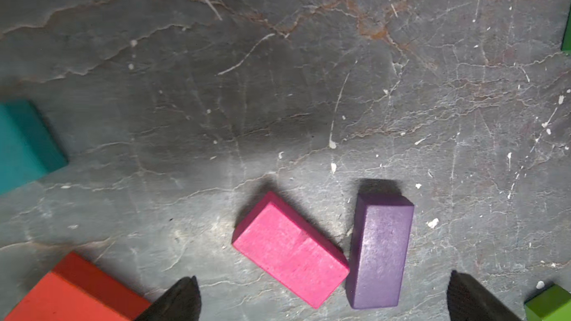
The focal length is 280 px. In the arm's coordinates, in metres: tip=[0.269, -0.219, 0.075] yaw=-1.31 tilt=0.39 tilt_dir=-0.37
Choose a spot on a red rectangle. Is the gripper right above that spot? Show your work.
Red rectangle: at (72, 309)
Spot straight below the gripper: (302, 229)
Gap right in the image ≈ -0.104 m
Gap up in the image ≈ -0.025 m
Image right, in the arm's axes = (cos(yaw), sin(yaw)) = (cos(-1.31), sin(-1.31)) = (0.258, -0.966)
Image up, in the arm's axes = (-sin(yaw), cos(yaw)) = (0.966, 0.258)
Move = gap right × image right + gap up × image up = -0.104 × (0.258, -0.966) + (-0.025) × (0.966, 0.258) = (-0.051, 0.094) m
Goal = tip + move = (0.269, -0.219) + (-0.051, 0.094) = (0.218, -0.125) m
Length of the move = √((-0.051)² + 0.094²) = 0.107 m
Lined up (within 0.02 m)? 0.107 ≥ 0.02, so no
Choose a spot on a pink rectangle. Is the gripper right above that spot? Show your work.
Pink rectangle: at (290, 248)
Spot straight below the gripper: (302, 229)
Gap right in the image ≈ -0.006 m
Gap up in the image ≈ -0.010 m
Image right, in the arm's axes = (cos(yaw), sin(yaw)) = (cos(-1.31), sin(-1.31)) = (0.258, -0.966)
Image up, in the arm's axes = (-sin(yaw), cos(yaw)) = (0.966, 0.258)
Move = gap right × image right + gap up × image up = -0.006 × (0.258, -0.966) + (-0.010) × (0.966, 0.258) = (-0.011, 0.003) m
Goal = tip + move = (0.269, -0.219) + (-0.011, 0.003) = (0.258, -0.216) m
Length of the move = √((-0.011)² + 0.003²) = 0.011 m
Lined up (within 0.02 m)? 0.011 < 0.02, so yes
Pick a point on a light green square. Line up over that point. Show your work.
Light green square: at (552, 312)
Spot straight below the gripper: (302, 229)
Gap right in the image ≈ 0.176 m
Gap up in the image ≈ -0.079 m
Image right, in the arm's axes = (cos(yaw), sin(yaw)) = (cos(-1.31), sin(-1.31)) = (0.258, -0.966)
Image up, in the arm's axes = (-sin(yaw), cos(yaw)) = (0.966, 0.258)
Move = gap right × image right + gap up × image up = 0.176 × (0.258, -0.966) + (-0.079) × (0.966, 0.258) = (-0.031, -0.190) m
Goal = tip + move = (0.269, -0.219) + (-0.031, -0.190) = (0.238, -0.409) m
Length of the move = √((-0.031)² + (-0.190)²) = 0.193 m
Lined up to begin with (within 0.02 m)? 0.193 ≥ 0.02, so no
